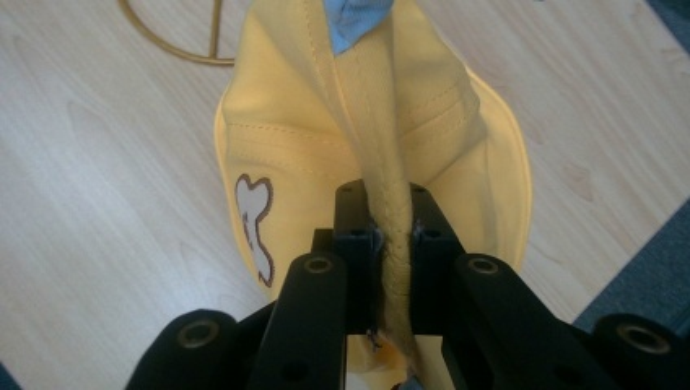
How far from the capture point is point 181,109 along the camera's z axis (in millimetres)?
262

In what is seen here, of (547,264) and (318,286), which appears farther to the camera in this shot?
(547,264)

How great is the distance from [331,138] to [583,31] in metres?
0.335

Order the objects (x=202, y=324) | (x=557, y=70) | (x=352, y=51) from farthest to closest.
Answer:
(x=557, y=70) → (x=352, y=51) → (x=202, y=324)

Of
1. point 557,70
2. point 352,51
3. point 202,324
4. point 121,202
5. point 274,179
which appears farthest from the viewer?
point 557,70

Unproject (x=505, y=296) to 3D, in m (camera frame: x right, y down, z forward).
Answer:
(0.029, 0.018, 0.063)

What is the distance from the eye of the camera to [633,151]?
32.5cm

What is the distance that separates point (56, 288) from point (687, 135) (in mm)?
545

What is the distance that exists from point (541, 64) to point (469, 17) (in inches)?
3.09

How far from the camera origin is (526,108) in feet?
1.022

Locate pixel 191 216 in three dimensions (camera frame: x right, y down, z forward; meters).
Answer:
(-0.110, 0.016, 0.254)

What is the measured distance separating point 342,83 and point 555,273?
29.2cm

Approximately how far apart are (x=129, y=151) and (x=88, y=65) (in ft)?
0.231

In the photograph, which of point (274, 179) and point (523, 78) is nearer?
point (274, 179)

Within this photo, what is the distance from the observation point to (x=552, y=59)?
0.322 meters

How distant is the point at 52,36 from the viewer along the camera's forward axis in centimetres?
25.3

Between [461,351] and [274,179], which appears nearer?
[461,351]

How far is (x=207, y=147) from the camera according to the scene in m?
0.261

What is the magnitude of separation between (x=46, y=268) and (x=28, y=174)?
6.6cm

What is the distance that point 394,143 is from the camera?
0.088m

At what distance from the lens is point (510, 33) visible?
318 mm

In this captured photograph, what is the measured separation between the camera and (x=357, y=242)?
3.13 inches

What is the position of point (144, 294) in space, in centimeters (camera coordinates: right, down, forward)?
(-13.8, 7.0, 24.3)
